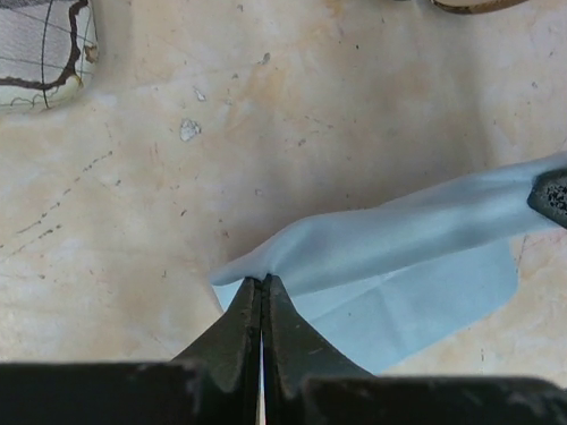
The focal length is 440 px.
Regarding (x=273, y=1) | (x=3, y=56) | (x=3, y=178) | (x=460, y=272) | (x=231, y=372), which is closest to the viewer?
(x=231, y=372)

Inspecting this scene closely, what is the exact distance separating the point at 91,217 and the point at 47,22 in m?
0.072

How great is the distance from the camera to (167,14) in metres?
0.178

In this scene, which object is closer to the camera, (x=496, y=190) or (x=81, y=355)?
(x=496, y=190)

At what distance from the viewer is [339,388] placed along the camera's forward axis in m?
0.033

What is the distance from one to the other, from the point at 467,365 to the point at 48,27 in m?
0.227

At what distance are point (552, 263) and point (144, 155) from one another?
0.203m

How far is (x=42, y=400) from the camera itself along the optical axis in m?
0.031

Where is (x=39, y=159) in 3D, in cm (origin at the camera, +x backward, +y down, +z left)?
(-16.9, -2.1, 9.6)

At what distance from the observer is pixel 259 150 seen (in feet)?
0.620

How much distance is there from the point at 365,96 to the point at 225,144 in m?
0.066

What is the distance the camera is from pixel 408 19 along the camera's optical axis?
0.202 meters

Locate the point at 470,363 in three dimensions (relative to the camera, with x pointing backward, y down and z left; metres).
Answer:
(-0.218, 0.074, -0.091)

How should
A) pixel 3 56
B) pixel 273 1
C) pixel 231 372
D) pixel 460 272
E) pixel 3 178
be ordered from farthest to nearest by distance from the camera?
pixel 460 272, pixel 273 1, pixel 3 178, pixel 3 56, pixel 231 372

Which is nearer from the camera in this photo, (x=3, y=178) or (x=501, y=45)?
(x=3, y=178)

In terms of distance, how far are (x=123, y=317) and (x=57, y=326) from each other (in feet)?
0.086

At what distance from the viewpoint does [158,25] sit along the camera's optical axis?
6.98 inches

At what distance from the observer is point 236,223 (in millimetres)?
188

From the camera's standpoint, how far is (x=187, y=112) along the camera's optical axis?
18.2 cm

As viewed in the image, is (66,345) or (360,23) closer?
(66,345)

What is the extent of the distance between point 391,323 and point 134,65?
15.9 centimetres

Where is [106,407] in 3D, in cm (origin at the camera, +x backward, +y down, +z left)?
(-3.1, 1.4, 1.3)

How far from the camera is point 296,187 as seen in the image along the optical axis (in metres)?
0.193
